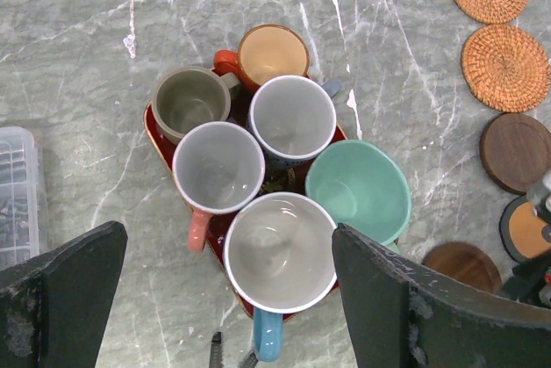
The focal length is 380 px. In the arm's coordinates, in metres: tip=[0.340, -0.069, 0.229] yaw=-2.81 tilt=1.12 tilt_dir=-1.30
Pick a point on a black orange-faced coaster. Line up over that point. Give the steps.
Black orange-faced coaster: at (528, 234)
Where the gripper would land: (207, 253)
Offset right in the image: about 0.336 m
Offset up in the image: about 0.026 m
Image right, in the arm's axes = (cos(yaw), sin(yaw)) = (cos(-2.81), sin(-2.81)) = (-0.946, -0.326)
Image up, in the arm's axes = (-sin(yaw), cos(yaw)) = (0.326, -0.946)
Move = offset right * image right + offset up * image up = 0.336 * (-0.946, -0.326) + 0.026 * (0.326, -0.946) = (-0.309, -0.134) m
Target = tip + move = (0.340, -0.069) + (-0.309, -0.134) = (0.031, -0.203) m
Length of the move = sqrt((-0.309)^2 + (-0.134)^2) = 0.337 m
Lined up already (within 0.02 m)? 0.337 >= 0.02, so no
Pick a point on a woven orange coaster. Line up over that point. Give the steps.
Woven orange coaster: at (504, 59)
Where the gripper would land: (207, 253)
Offset right in the image: about 0.327 m
Offset up in the image: about 0.223 m
Image right, in the arm's axes = (cos(yaw), sin(yaw)) = (cos(-2.81), sin(-2.81)) = (-0.946, -0.326)
Image up, in the arm's axes = (-sin(yaw), cos(yaw)) = (0.326, -0.946)
Move = offset right * image right + offset up * image up = 0.327 * (-0.946, -0.326) + 0.223 * (0.326, -0.946) = (-0.237, -0.318) m
Target = tip + move = (0.340, -0.069) + (-0.237, -0.318) = (0.103, -0.387) m
Length of the move = sqrt((-0.237)^2 + (-0.318)^2) = 0.397 m
Lined up already (within 0.02 m)? 0.397 >= 0.02, so no
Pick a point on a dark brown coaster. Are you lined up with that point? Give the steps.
Dark brown coaster: at (518, 142)
Where the gripper would land: (207, 253)
Offset right in the image: about 0.332 m
Offset up in the image: about 0.125 m
Image right, in the arm's axes = (cos(yaw), sin(yaw)) = (cos(-2.81), sin(-2.81)) = (-0.946, -0.326)
Image up, in the arm's axes = (-sin(yaw), cos(yaw)) = (0.326, -0.946)
Move = offset right * image right + offset up * image up = 0.332 * (-0.946, -0.326) + 0.125 * (0.326, -0.946) = (-0.273, -0.226) m
Target = tip + move = (0.340, -0.069) + (-0.273, -0.226) = (0.067, -0.295) m
Length of the move = sqrt((-0.273)^2 + (-0.226)^2) = 0.354 m
Lined up (within 0.02 m)? 0.354 >= 0.02, so no
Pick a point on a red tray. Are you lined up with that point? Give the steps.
Red tray: at (282, 181)
Where the gripper would land: (207, 253)
Offset right in the image: about 0.071 m
Offset up in the image: about 0.072 m
Image right, in the arm's axes = (cos(yaw), sin(yaw)) = (cos(-2.81), sin(-2.81)) = (-0.946, -0.326)
Image up, in the arm's axes = (-sin(yaw), cos(yaw)) = (0.326, -0.946)
Move = offset right * image right + offset up * image up = 0.071 * (-0.946, -0.326) + 0.072 * (0.326, -0.946) = (-0.044, -0.091) m
Target = tip + move = (0.340, -0.069) + (-0.044, -0.091) = (0.296, -0.160) m
Length of the move = sqrt((-0.044)^2 + (-0.091)^2) = 0.101 m
Lined up (within 0.02 m)? 0.101 >= 0.02, so no
